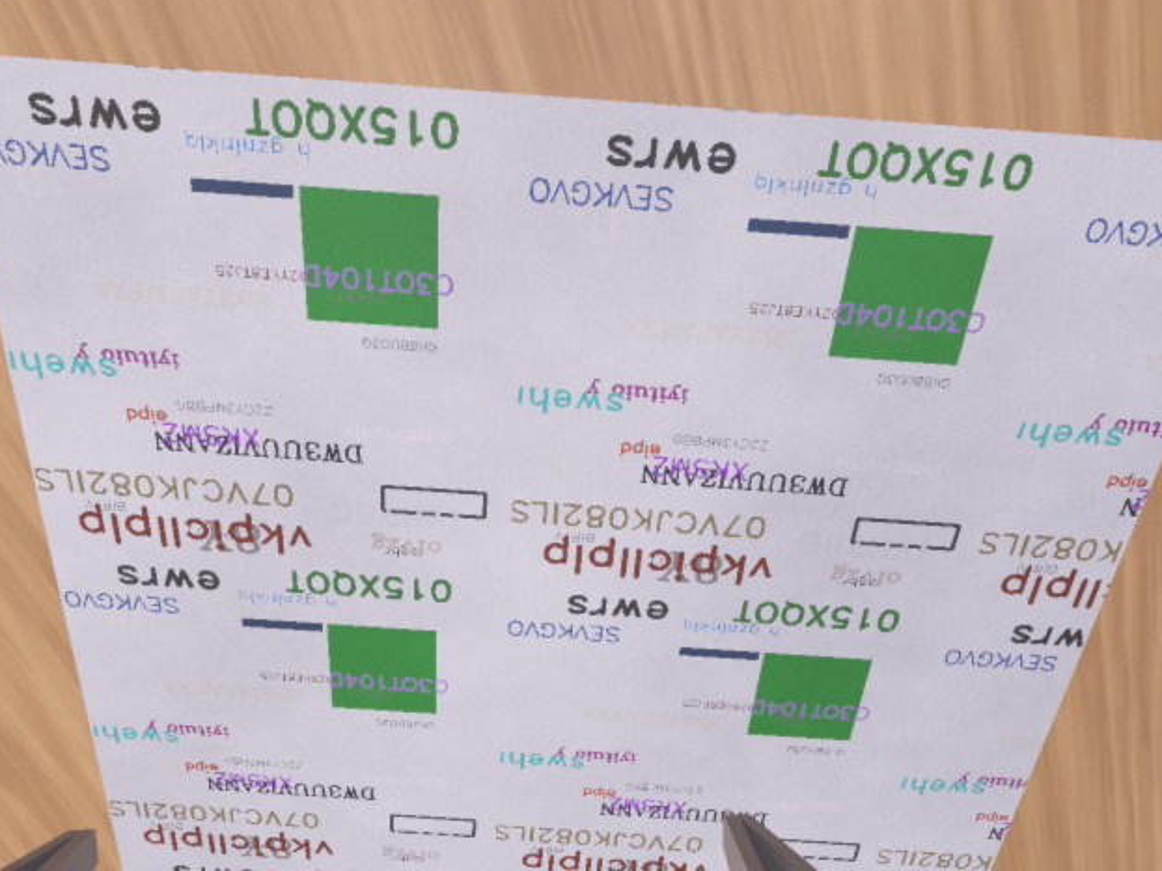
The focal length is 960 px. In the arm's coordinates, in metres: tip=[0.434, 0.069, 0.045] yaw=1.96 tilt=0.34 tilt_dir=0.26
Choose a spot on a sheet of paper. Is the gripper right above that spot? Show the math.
Sheet of paper: pixel (577, 456)
Where the gripper would land: (479, 484)
Offset right in the picture ~ 0.019 m
Offset up in the picture ~ 0.006 m
Picture right, in the arm's axes = (cos(yaw), sin(yaw)) = (cos(1.96), sin(1.96)) = (-0.379, 0.925)
Picture up, in the arm's axes = (-sin(yaw), cos(yaw)) = (-0.925, -0.379)
Move = offset right * picture right + offset up * picture up = 0.019 * (-0.379, 0.925) + 0.006 * (-0.925, -0.379) = (-0.013, 0.015) m
Target = tip + move = (0.434, 0.069) + (-0.013, 0.015) = (0.421, 0.084) m
Distance to move = sqrt((-0.013)**2 + 0.015**2) = 0.01985 m
Lined up (within 0.02 m)? 0.01985 < 0.02, so yes
